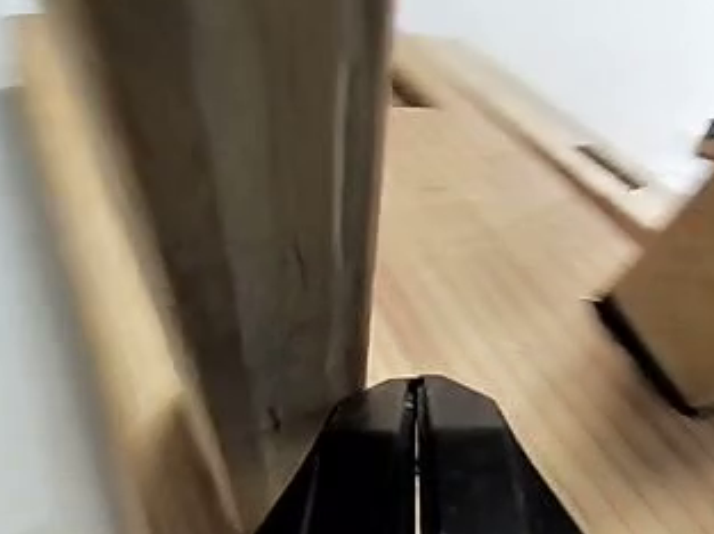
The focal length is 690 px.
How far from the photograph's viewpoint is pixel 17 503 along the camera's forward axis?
0.404 ft

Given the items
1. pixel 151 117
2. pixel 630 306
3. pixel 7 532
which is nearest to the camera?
pixel 151 117

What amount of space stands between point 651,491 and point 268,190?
0.312 ft

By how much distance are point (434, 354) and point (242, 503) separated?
0.05 m

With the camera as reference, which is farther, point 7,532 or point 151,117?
point 7,532

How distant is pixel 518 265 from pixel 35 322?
0.370ft

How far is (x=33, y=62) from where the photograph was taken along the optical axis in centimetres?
22.2

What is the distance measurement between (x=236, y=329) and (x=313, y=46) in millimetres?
32

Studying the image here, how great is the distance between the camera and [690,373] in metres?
0.14

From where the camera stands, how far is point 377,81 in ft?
0.21

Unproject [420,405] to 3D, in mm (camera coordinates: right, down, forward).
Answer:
(8, 17, 83)

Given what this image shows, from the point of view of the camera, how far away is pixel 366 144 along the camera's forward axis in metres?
0.07

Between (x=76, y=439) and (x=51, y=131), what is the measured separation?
9.4cm

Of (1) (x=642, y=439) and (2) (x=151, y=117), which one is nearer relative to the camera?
(2) (x=151, y=117)

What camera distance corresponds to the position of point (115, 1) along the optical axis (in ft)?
0.17

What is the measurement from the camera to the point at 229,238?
0.221 feet

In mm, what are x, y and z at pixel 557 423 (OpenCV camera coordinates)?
(39, 30, 129)

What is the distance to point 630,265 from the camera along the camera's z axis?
15.2cm

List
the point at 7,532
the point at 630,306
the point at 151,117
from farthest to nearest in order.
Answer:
the point at 630,306
the point at 7,532
the point at 151,117

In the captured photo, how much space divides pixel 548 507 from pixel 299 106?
0.145 ft

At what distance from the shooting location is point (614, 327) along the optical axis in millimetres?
153

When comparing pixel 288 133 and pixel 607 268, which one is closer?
pixel 288 133

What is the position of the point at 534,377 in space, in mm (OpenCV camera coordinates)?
(37, 23, 138)
